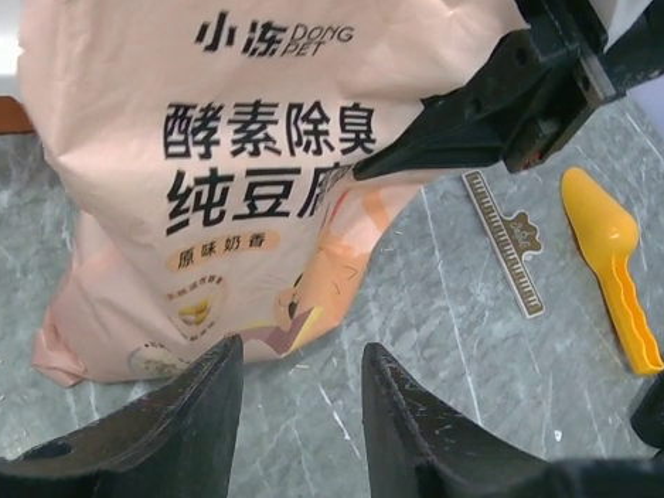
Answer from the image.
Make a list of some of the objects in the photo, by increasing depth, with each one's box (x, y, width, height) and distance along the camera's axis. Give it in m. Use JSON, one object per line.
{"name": "metal ruler", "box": [463, 170, 82, 148], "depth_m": 0.519}
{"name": "yellow plastic scoop", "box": [562, 167, 102, 208], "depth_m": 0.538}

